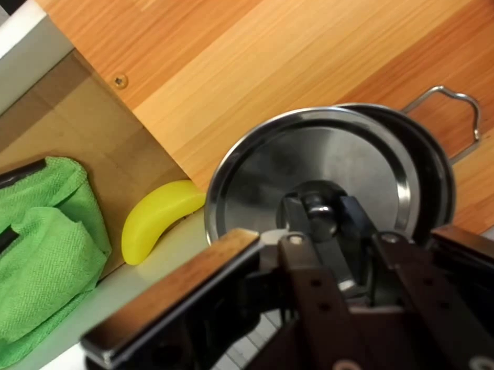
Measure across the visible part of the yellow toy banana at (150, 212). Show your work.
Real span ≈ 3.0 cm
Opposite edges: (140, 201), (167, 230)
Apparent span = sqrt((167 - 140)^2 + (230 - 201)^2) = 40 px
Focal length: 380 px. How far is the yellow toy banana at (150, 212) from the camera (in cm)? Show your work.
Depth = focal length * real span / apparent span = 380 * 3.0 / 40 = 28.5 cm
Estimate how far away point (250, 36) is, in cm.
18.4
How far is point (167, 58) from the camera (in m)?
0.19
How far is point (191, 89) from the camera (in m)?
0.19
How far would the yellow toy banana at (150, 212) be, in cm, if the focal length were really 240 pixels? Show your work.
Depth = focal length * real span / apparent span = 240 * 3.0 / 40 = 18.0 cm
